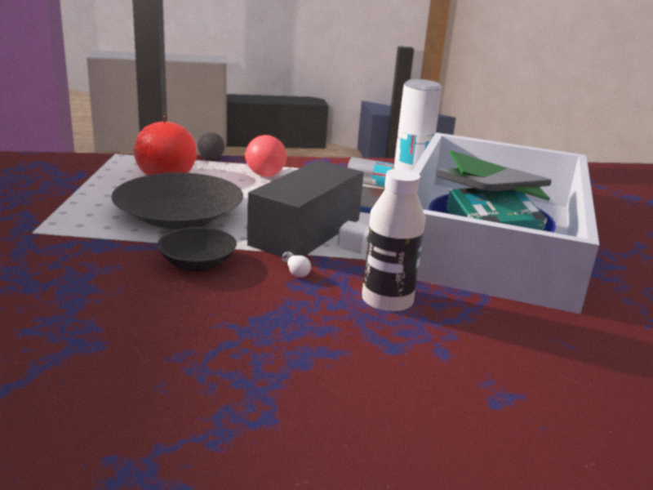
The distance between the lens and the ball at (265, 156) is 35.6 inches.
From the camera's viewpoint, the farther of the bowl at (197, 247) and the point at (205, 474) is the bowl at (197, 247).
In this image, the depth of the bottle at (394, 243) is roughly 23.8 inches.
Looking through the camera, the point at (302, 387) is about 20.5 inches away.
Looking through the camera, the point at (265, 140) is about 35.9 inches away.
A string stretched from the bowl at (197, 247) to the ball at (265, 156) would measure 9.2 inches.
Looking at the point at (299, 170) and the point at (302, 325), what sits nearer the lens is the point at (302, 325).
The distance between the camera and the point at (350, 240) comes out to 28.9 inches.
